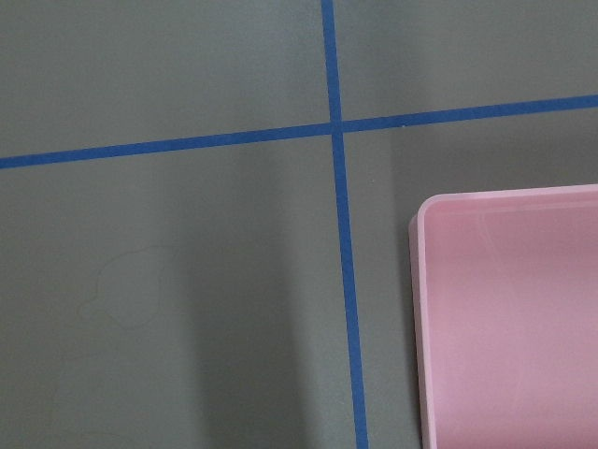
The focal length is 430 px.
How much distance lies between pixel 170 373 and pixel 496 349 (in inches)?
11.11

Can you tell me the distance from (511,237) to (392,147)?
12.3 cm

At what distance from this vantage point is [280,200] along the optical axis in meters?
0.379

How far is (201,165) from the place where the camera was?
1.266 ft

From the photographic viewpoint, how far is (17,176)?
15.87 inches

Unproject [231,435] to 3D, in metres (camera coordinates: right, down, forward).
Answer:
(-0.061, 0.188, 0.382)

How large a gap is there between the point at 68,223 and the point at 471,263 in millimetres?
359

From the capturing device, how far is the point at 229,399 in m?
0.382

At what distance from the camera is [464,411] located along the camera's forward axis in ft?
1.177

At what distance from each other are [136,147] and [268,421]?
271 mm

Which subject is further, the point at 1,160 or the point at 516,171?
the point at 1,160

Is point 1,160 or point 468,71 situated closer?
point 468,71

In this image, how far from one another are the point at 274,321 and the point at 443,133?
0.217m

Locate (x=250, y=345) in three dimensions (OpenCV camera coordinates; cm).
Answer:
(-4.3, 10.8, 38.1)

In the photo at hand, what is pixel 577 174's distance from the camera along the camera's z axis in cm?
35.4

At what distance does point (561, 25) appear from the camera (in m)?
0.356

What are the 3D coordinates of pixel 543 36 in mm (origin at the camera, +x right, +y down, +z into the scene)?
(202, -155, 357)

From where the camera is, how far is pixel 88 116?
0.396m

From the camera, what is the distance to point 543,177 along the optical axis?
35.7cm

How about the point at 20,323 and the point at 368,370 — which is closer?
the point at 368,370

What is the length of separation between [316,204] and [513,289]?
0.178 metres
